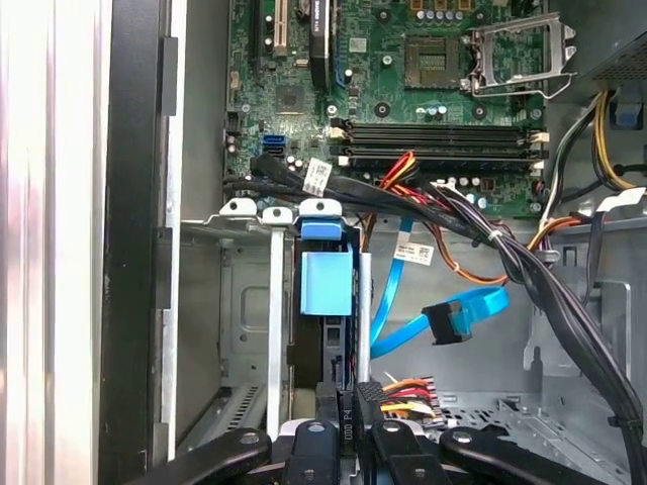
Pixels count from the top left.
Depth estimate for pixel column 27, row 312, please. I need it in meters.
Roughly 0.328m.
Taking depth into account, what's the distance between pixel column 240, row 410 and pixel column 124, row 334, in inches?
About 5.1in.
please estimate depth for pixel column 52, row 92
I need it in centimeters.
Maybe 33.0cm.
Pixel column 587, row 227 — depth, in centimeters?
About 24.2cm.
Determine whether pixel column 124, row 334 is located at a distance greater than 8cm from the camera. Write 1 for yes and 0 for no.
1
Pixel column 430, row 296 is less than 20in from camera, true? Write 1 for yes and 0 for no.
1
